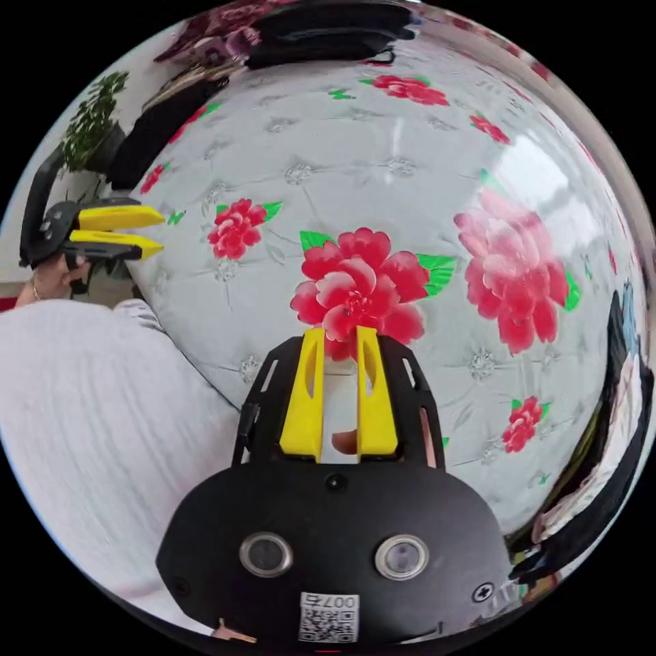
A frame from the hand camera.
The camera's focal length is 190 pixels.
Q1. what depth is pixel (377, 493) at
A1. about 41mm

